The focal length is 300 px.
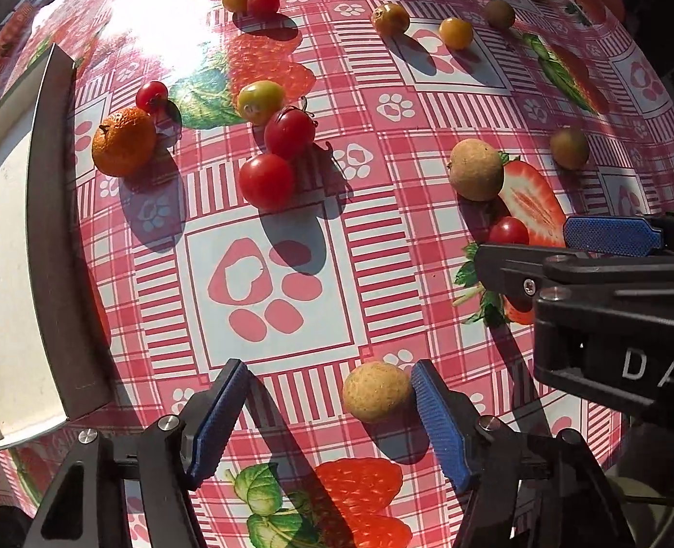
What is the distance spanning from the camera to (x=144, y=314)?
11.8 cm

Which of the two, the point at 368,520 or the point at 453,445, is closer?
the point at 453,445

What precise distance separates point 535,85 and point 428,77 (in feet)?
0.281

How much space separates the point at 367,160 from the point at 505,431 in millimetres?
117

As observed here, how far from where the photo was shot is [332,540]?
10.7 cm

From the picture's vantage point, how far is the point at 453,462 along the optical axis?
0.063 metres

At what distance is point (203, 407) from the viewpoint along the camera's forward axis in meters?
0.077

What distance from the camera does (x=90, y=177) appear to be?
124 millimetres

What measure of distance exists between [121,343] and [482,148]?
7.39 inches

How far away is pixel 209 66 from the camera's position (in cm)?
13.2

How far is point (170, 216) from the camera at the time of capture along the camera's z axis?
0.123 metres

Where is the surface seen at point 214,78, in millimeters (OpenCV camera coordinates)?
(-68, -111, 131)

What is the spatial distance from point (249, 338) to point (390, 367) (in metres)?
0.059

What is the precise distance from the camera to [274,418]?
0.115 m

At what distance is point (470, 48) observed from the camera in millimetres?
139

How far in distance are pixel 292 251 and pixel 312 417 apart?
0.233 feet

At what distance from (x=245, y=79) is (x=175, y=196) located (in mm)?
74

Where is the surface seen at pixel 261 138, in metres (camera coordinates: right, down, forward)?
(-0.035, -0.064, 0.128)

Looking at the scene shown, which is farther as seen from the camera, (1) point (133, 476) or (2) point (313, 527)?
(2) point (313, 527)

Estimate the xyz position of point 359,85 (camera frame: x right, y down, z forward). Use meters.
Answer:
(0.012, -0.097, 0.131)
